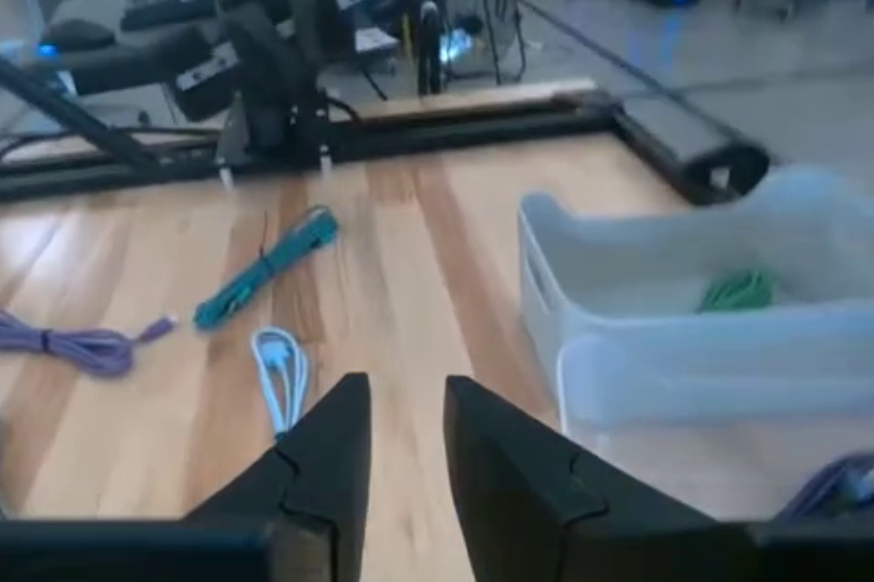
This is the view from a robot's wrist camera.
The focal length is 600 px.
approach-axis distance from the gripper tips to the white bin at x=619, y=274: 29.3 cm
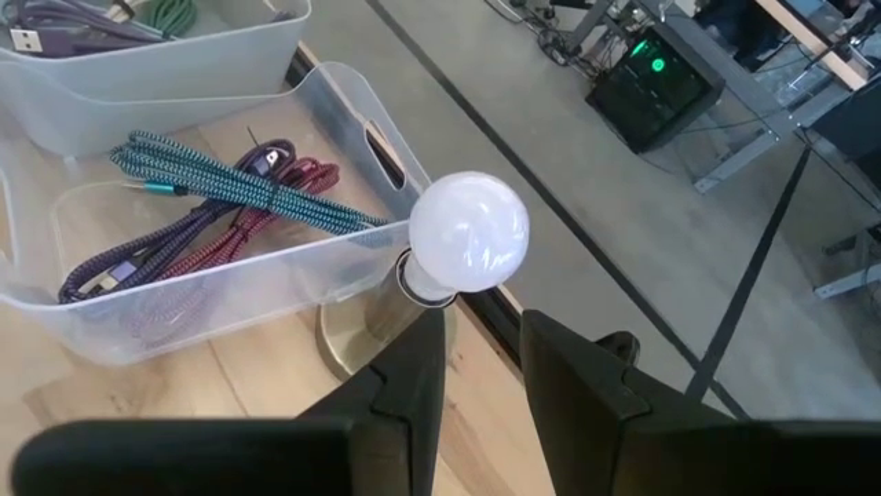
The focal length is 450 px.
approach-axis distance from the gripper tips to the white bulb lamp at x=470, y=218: 9.9 cm
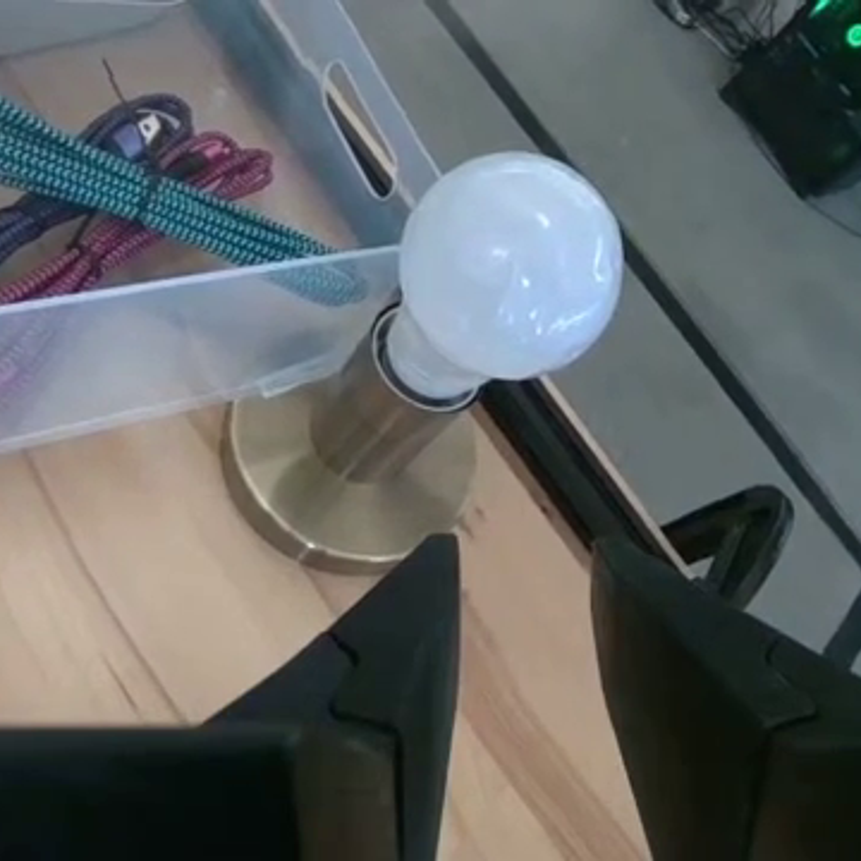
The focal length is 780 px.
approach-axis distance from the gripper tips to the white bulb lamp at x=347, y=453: 15.6 cm
